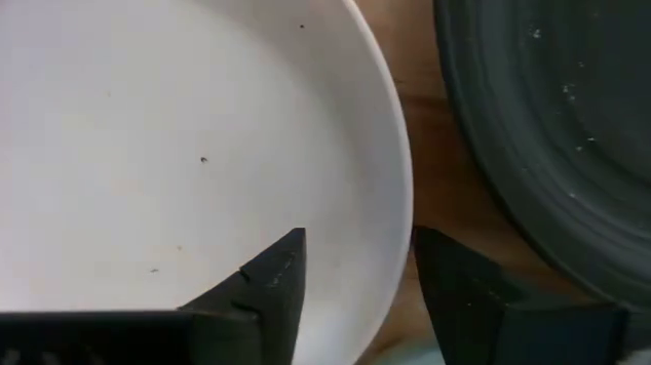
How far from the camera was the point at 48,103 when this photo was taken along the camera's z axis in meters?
0.109

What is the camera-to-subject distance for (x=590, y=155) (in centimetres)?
10.3

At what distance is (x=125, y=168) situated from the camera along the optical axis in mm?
115

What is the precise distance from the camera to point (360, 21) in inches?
3.32

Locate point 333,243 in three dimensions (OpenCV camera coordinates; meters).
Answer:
(0.003, 0.020, 0.111)

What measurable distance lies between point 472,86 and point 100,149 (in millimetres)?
120

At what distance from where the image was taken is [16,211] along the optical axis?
0.117m

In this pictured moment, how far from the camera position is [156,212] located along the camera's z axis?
0.386 ft

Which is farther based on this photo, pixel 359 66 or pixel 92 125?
pixel 92 125

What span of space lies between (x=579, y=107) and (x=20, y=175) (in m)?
0.185

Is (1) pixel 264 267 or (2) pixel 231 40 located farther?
(2) pixel 231 40

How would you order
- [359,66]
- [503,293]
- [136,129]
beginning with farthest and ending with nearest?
[136,129]
[359,66]
[503,293]

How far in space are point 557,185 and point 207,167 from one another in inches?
4.38

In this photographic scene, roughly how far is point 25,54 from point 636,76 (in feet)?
0.613

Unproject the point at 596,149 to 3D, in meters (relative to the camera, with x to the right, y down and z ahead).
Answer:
(0.085, -0.010, 0.103)

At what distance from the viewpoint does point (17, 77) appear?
10.6 cm

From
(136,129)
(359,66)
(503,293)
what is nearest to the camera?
(503,293)

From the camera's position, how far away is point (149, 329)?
0.116 feet

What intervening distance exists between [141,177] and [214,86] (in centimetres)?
4.2

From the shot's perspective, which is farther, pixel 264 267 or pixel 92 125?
pixel 92 125

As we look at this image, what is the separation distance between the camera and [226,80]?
0.340 ft

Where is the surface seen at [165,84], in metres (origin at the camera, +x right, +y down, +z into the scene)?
(-0.051, -0.031, 0.106)

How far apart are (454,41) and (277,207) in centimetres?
7.2
